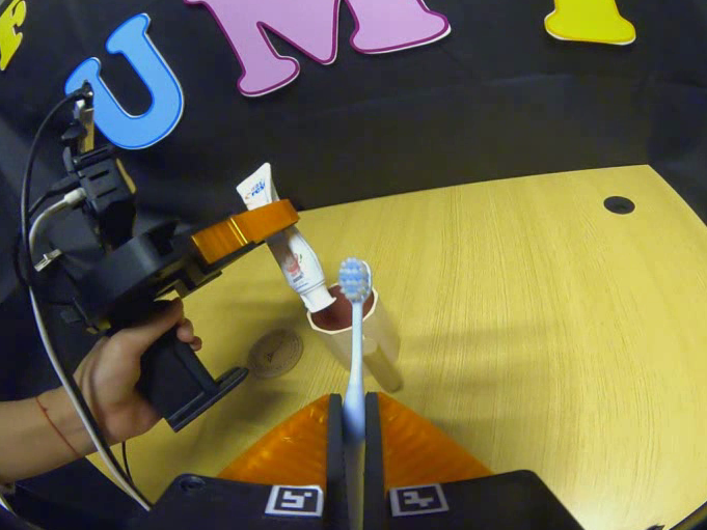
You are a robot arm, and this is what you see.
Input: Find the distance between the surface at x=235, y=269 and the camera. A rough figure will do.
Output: 68 cm
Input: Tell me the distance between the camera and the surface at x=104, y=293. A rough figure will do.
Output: 13 cm
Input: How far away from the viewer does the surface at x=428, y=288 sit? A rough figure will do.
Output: 43 cm
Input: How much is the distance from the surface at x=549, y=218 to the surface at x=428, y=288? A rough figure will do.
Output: 23 cm
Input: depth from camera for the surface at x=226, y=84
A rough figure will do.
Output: 47 cm
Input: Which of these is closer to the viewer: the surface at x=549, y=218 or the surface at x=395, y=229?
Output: the surface at x=549, y=218
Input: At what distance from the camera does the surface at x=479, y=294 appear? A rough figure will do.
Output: 39 cm
